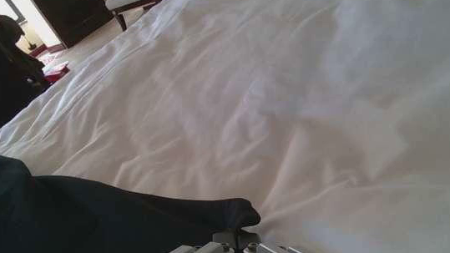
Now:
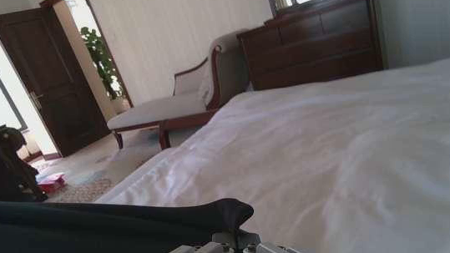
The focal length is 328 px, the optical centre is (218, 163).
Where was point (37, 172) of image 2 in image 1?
[43, 65]
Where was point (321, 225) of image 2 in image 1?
[330, 26]
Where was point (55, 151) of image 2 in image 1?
[58, 42]
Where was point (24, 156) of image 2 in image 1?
[27, 49]
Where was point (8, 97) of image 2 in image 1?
out of view
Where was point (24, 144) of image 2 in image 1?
[22, 34]
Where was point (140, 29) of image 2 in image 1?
out of view
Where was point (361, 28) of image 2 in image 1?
out of view
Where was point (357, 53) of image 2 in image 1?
out of view
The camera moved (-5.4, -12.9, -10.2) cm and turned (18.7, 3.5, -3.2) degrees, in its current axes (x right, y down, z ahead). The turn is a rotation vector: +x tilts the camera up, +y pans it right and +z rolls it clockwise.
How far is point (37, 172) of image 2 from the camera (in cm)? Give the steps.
Match in image 1: (43, 65)
Lens distortion: small
Corrected for the turn = (43, 65) rotated by (-18.7, -3.5, 3.2) degrees = (28, 163)
Disparity in x = 28 - 37 = -9 px, too small to triangulate
Depth ≈ 386.5 cm
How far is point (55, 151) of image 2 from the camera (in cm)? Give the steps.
Match in image 1: (58, 42)
Lens distortion: small
Corrected for the turn = (58, 42) rotated by (-18.7, -3.5, 3.2) degrees = (48, 143)
Disparity in y = 143 - 151 = -8 px, too small to triangulate
Depth ≈ 484.9 cm
